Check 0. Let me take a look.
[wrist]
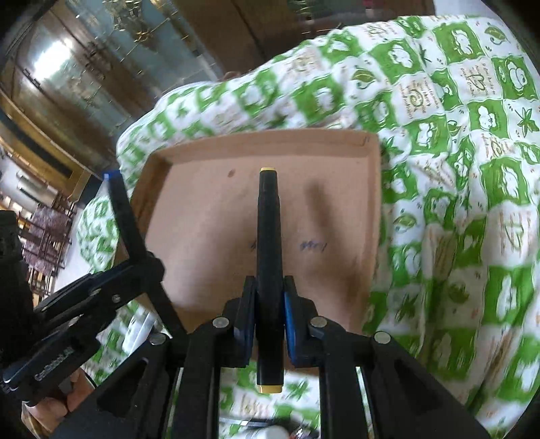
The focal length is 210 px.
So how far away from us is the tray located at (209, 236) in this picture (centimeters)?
Roughly 22.6 cm.

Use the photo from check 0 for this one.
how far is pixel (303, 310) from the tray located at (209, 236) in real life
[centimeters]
It's about 16.3 cm.

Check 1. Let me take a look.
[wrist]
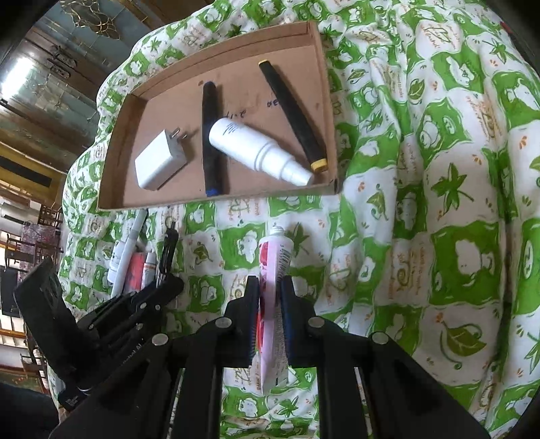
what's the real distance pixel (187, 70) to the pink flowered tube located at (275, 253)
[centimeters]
About 28.7 cm apart.

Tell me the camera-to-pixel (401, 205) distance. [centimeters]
Maybe 11.9 cm.

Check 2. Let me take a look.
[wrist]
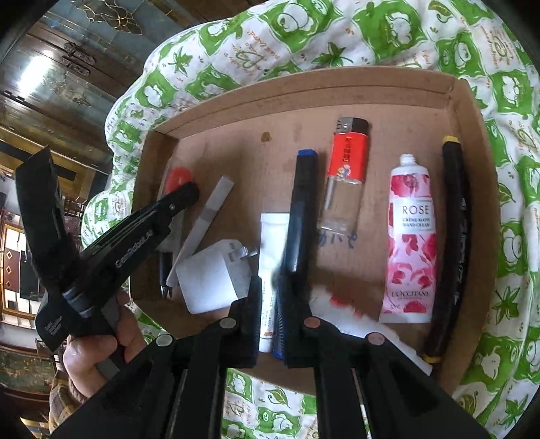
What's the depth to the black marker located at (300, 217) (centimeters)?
The black marker located at (300, 217) sits about 13.1 cm away.

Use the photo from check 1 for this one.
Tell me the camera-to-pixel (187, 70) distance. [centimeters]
It's 21.8 cm away.

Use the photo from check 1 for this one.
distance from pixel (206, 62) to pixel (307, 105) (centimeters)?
They're about 17.2 cm apart.

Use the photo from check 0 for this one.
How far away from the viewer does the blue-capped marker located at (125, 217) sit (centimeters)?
Roughly 11.0 cm from the viewpoint.

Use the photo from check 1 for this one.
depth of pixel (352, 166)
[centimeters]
12.5 cm, roughly.

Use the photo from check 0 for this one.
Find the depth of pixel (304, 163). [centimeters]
It's about 21.3 cm away.

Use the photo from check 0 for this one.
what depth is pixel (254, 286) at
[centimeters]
Pixel (254, 286) sits about 11.1 cm away.

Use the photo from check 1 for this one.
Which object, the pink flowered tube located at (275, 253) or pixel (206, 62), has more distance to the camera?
Pixel (206, 62), I'd say.

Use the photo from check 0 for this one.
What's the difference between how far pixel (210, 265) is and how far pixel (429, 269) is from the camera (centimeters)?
That's about 10.2 cm.

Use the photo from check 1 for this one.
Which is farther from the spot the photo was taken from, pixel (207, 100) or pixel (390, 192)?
Pixel (207, 100) lies farther out.

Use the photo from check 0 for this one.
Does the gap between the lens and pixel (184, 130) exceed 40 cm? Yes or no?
no

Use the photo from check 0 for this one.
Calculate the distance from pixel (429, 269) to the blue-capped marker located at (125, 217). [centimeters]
That's roughly 21.0 cm.

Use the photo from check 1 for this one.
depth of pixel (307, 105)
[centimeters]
Looks like 16.8 cm.

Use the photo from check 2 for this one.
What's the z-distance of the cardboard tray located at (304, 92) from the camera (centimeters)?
Looks like 13.3 cm.

